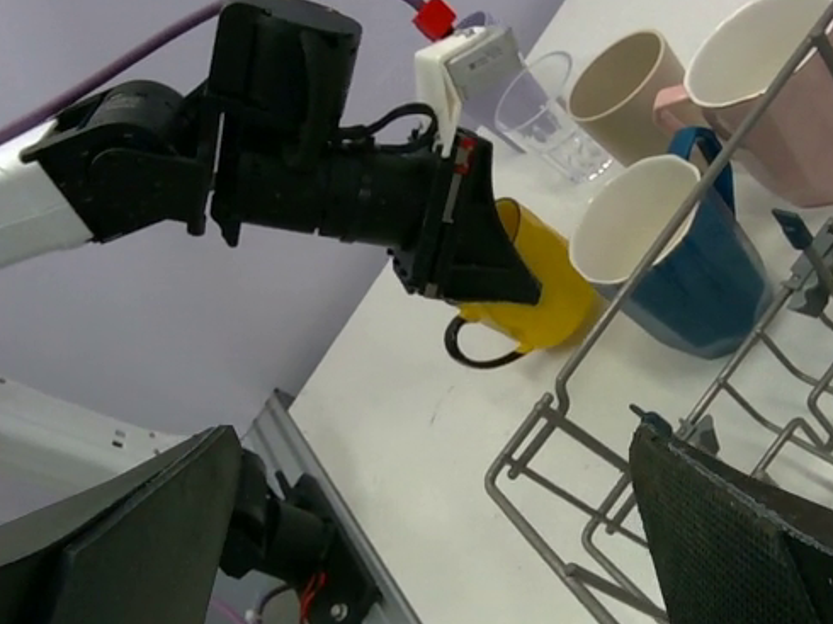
Seen from the reverse side of a transparent slide of this photo, which side of the pink cup near (x=806, y=148) is the yellow mug near (x=546, y=323) on: right or left?
Answer: right
If the image gets a direction arrow showing which way the pink cup near (x=806, y=148) must move to reach the gripper, does it point right or left?
Answer: left
Should a hand pushing the yellow mug near (x=546, y=323) toward the gripper rest on its left side, camera's view?
Answer: no
Picture a shutter sliding up over the image from the bottom. Which gets covered first: the pink cup near (x=806, y=148) or the dark blue mug near (x=701, y=298)?
Answer: the dark blue mug
